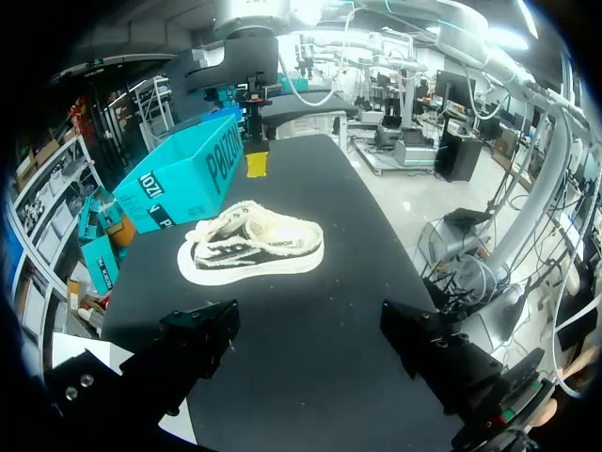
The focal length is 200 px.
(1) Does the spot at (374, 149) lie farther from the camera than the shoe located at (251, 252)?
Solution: Yes
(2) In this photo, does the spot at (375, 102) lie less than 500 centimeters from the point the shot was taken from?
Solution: Yes
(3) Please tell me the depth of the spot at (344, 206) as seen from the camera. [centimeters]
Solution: Around 41.8 centimeters
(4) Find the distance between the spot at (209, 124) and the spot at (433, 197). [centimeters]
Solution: Around 179.0 centimeters
